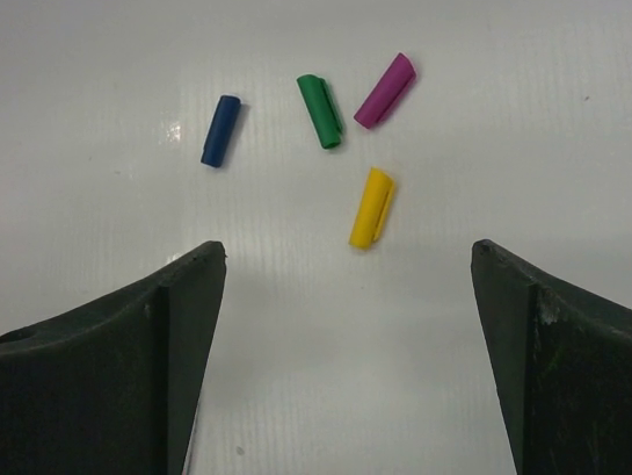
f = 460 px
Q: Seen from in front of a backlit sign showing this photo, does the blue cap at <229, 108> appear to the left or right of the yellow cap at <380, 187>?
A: left
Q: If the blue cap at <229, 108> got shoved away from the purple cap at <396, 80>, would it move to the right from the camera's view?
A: no
